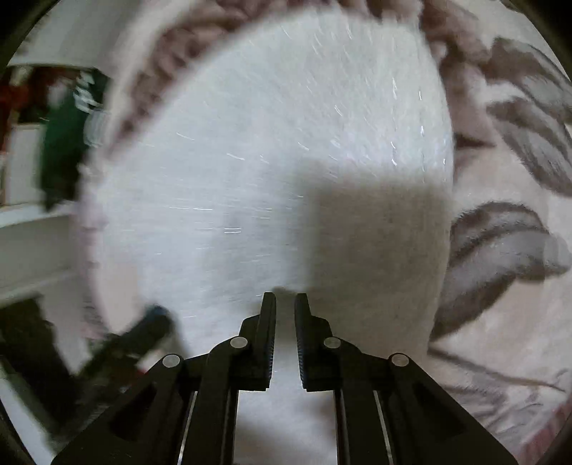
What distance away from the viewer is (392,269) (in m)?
0.115

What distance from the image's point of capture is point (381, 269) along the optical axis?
0.385 feet

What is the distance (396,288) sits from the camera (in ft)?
0.381

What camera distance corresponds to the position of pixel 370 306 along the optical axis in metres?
0.123

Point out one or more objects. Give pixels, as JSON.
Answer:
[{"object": "garment", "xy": [272, 143]}]
